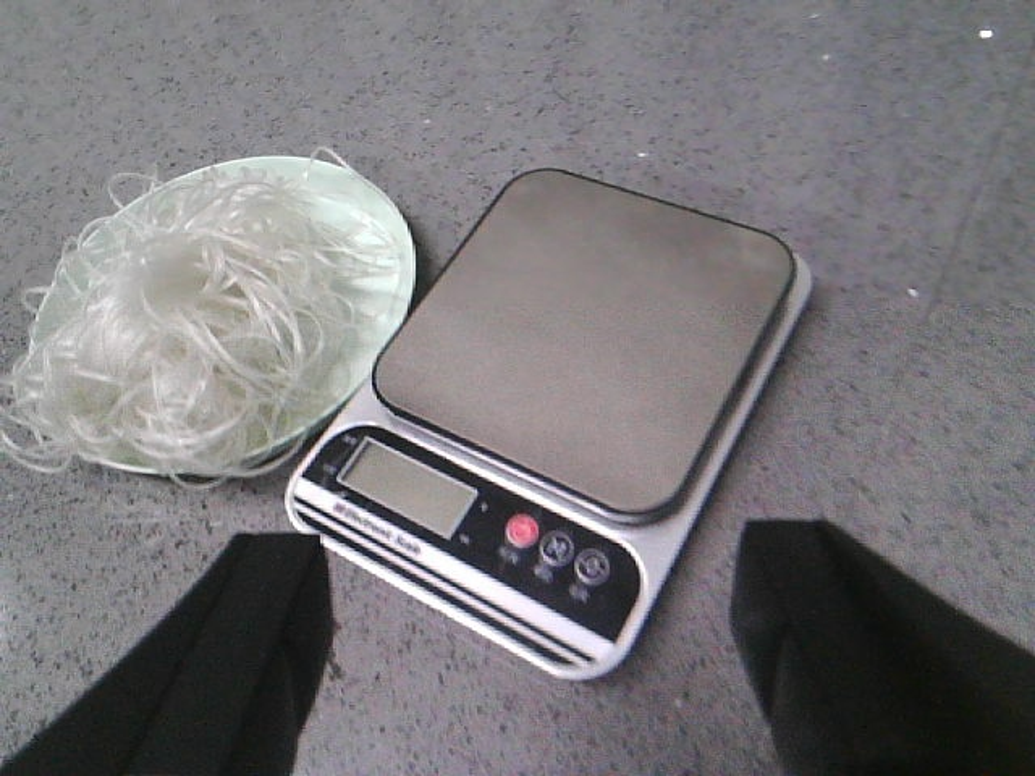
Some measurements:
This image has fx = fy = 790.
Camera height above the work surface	30.1 cm
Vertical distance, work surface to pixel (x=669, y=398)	3.6 cm
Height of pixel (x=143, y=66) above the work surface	0.0 cm
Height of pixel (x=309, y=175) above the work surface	1.8 cm
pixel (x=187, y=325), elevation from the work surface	6.4 cm
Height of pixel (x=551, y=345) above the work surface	3.6 cm
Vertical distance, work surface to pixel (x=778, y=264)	3.8 cm
